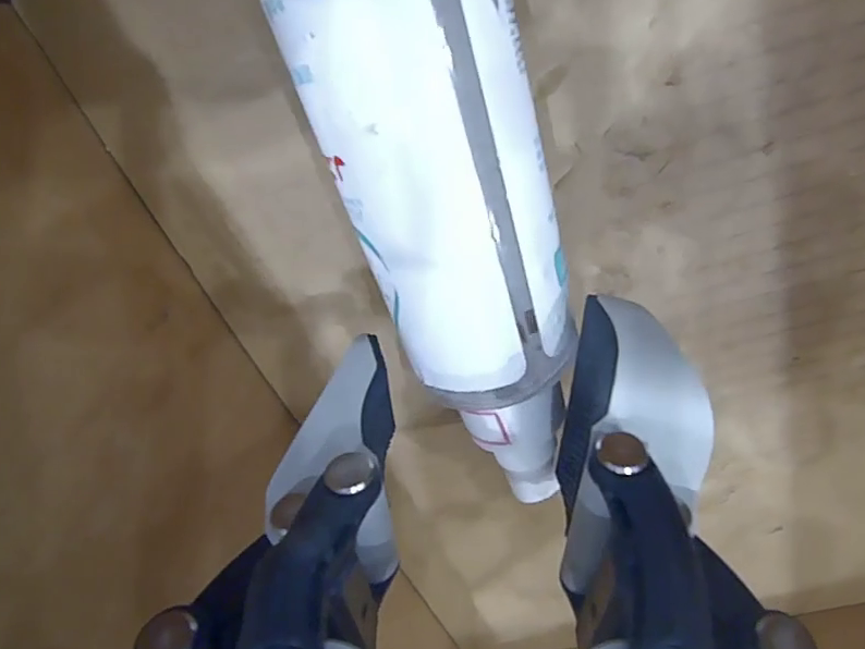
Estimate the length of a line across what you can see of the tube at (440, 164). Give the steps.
Actual size ≈ 3.4 cm
Opposite edges: (342, 201), (539, 127)
Size in pixels = √((539 - 342)² + (201 - 127)²) = 210 px
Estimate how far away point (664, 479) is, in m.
0.084
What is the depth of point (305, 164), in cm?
12.4
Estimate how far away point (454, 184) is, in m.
0.080
